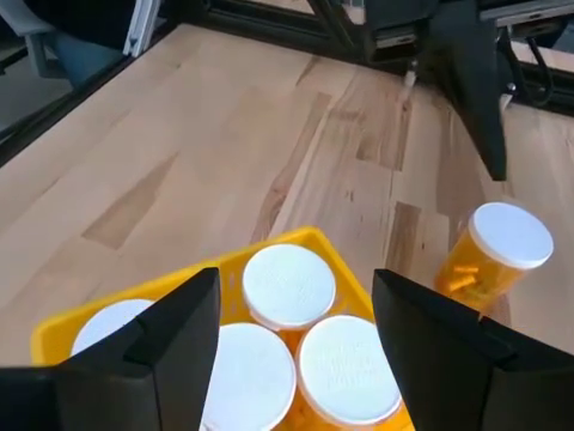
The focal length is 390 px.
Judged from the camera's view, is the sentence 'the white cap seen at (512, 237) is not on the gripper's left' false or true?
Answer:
true
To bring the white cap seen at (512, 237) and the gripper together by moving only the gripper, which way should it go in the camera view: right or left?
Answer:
right
